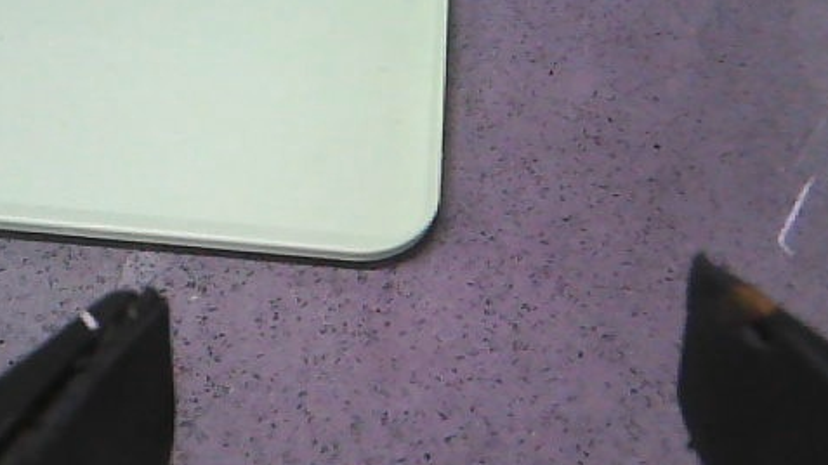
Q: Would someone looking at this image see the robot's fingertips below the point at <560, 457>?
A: No.
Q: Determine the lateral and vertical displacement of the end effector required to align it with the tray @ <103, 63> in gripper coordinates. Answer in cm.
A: To center the tray @ <103, 63> on the tool axis, the gripper moves 15.7 centimetres left and 5.8 centimetres down.
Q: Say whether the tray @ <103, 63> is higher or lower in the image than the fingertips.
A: The tray @ <103, 63> is higher in the image.
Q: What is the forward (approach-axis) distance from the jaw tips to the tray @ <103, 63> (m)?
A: Something like 0.315 metres.
